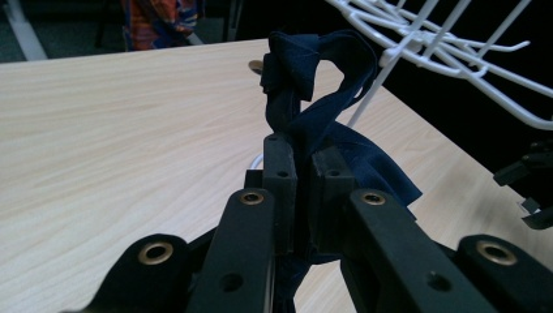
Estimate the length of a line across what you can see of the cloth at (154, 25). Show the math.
Physical size ≈ 22.3 cm
Endpoints: (125, 25), (194, 25)
Apparent size = 194 - 125 = 69 px
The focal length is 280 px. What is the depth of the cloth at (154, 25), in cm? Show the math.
Depth = focal length × physical size / apparent size = 280 × 22.3 / 69 = 90.5 cm
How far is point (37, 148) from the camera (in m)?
0.264
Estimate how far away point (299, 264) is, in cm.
10.2
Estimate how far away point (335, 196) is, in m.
0.082
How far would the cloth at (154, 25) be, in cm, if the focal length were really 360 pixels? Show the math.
Depth = focal length × physical size / apparent size = 360 × 22.3 / 69 = 116.3 cm
